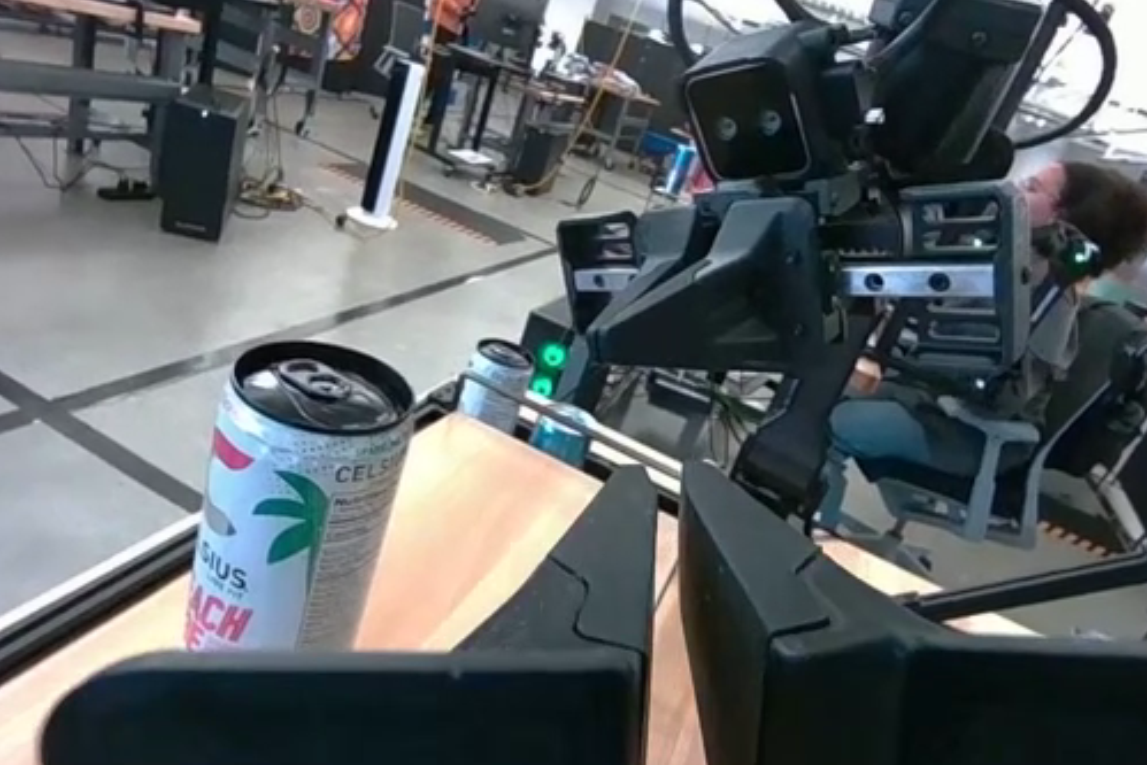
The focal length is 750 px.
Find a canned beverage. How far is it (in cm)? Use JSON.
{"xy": [311, 439], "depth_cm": 20.6}
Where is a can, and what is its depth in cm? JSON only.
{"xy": [499, 364], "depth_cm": 64.9}
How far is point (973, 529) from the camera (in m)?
2.109
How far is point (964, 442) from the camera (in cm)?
206.3
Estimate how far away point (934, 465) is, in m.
2.113
